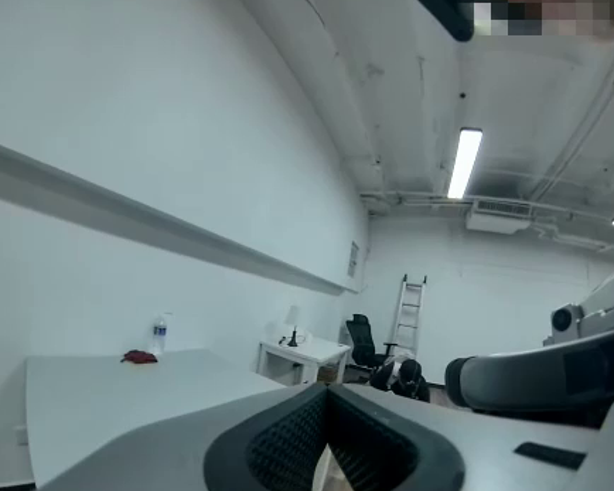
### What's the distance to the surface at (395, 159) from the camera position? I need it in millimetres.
The surface at (395, 159) sits about 2382 millimetres away.

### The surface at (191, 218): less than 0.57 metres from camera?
No.

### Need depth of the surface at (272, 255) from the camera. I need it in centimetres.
It's about 139.2 centimetres away.

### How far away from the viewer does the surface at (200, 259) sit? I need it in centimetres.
Close to 107.4 centimetres.

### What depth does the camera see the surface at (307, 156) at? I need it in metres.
About 1.726 metres.

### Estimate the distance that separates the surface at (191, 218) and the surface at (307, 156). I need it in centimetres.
About 114.9 centimetres.

